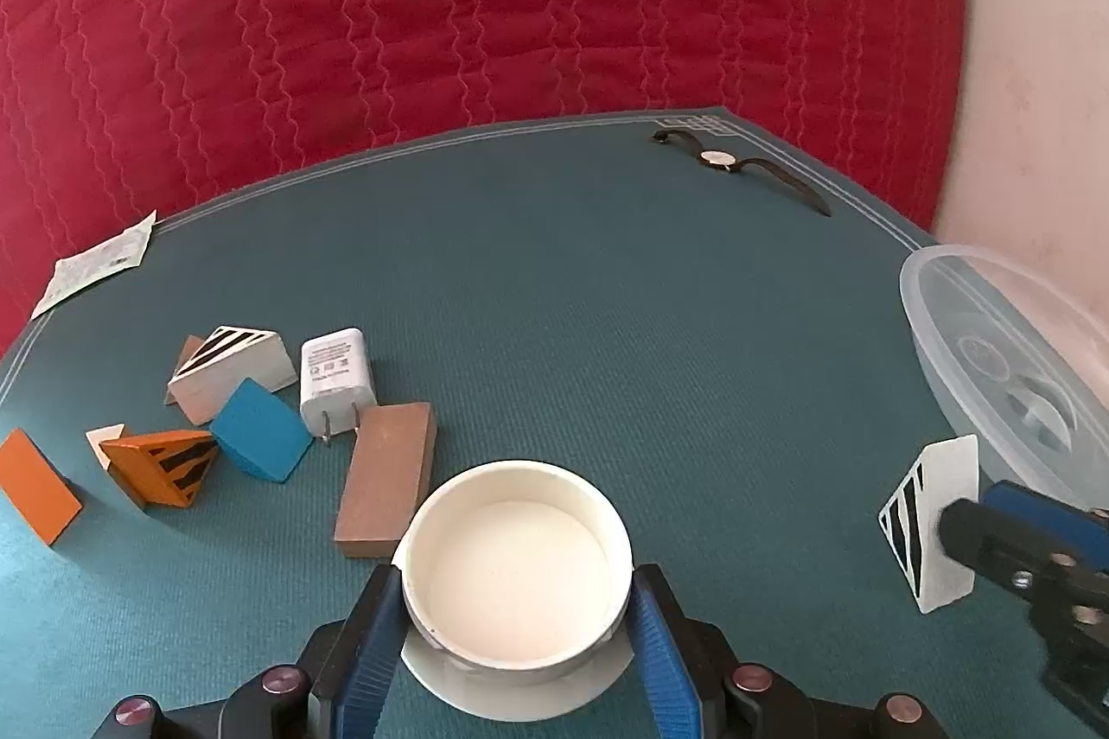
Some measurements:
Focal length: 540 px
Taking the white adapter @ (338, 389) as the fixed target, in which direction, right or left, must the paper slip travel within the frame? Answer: right
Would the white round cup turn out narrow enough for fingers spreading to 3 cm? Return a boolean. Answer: False
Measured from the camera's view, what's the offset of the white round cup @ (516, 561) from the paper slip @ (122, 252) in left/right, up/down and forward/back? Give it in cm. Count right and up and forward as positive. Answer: [+38.1, -20.5, -26.0]
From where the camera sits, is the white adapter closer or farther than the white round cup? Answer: farther
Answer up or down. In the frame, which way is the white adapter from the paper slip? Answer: down
